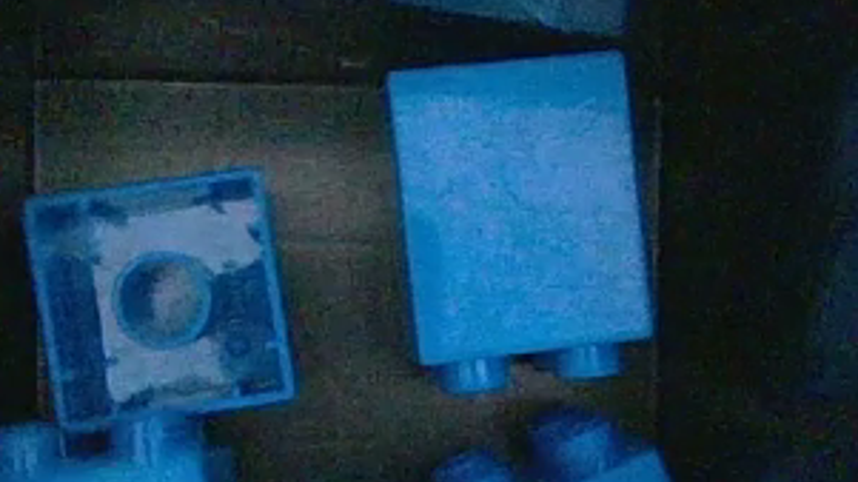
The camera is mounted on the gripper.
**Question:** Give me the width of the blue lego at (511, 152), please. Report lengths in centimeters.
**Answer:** 3.0cm.

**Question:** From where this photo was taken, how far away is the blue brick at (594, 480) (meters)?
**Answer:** 0.143m.

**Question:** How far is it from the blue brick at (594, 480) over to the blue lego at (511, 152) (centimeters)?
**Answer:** 4.3cm.

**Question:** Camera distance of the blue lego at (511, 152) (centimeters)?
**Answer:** 14.3cm.

